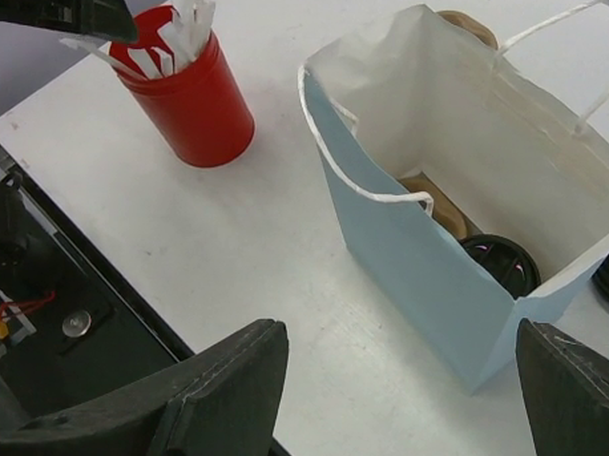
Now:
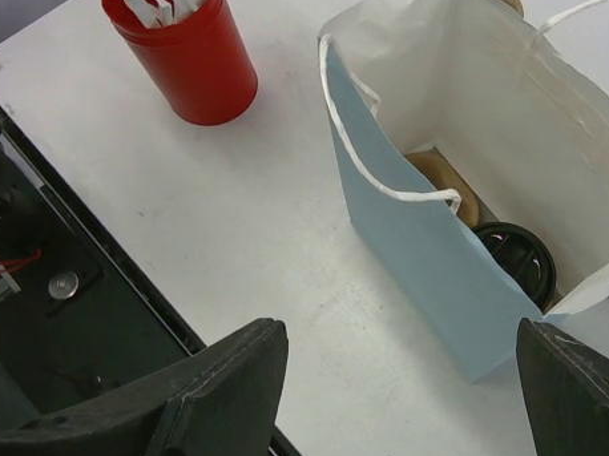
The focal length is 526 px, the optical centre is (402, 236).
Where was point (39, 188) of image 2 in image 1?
[52, 234]
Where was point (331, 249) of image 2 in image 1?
[330, 275]
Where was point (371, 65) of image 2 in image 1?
[353, 95]
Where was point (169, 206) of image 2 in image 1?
[175, 244]
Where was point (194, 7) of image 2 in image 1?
[193, 57]
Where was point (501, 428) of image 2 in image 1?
[503, 437]
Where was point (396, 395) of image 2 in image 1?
[399, 411]
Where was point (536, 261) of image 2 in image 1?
[519, 266]
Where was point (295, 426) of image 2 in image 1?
[302, 446]
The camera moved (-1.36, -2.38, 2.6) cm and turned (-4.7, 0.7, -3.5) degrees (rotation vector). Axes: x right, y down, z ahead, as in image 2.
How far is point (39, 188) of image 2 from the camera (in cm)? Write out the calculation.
In image 1: (52, 234)
Lens distortion: too large to triangulate
Depth: about 57.4 cm
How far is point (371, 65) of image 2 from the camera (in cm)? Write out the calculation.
In image 1: (353, 95)
Lens distortion: small
Corrected for the turn = (353, 95) rotated by (4.7, -0.7, 3.5) degrees = (355, 44)
Parallax in y = 44 - 65 = -21 px
Pixels from centre = 44 - 236 = -192 px
Depth = (focal length * move down - pixels from centre * move ahead) / parallax = (526 * (-2.38) - (-192) * 2.6) / (-21) = (-1251.88 - (-499.2)) / (-21) = -752.68 / (-21) = 35.8 cm
